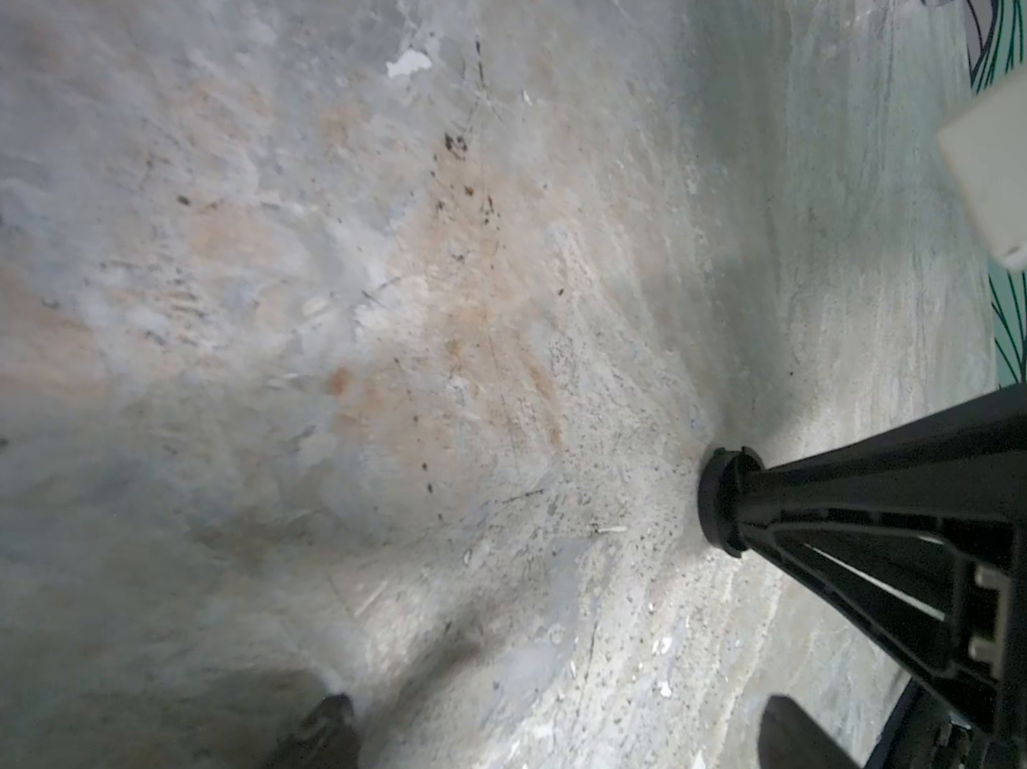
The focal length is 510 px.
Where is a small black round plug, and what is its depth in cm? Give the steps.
Location: (721, 503)
Edge pixels: (715, 547), (735, 450)
Size in pixels = sqrt((735 - 715)^2 + (547 - 450)^2) = 99 px
Physical size ≈ 3.2 cm
Depth = focal length * physical size / size in pixels = 510 * 3.2 / 99 = 16.5 cm
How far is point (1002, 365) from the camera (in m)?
0.519
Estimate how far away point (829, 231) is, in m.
0.256
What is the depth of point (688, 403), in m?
0.175
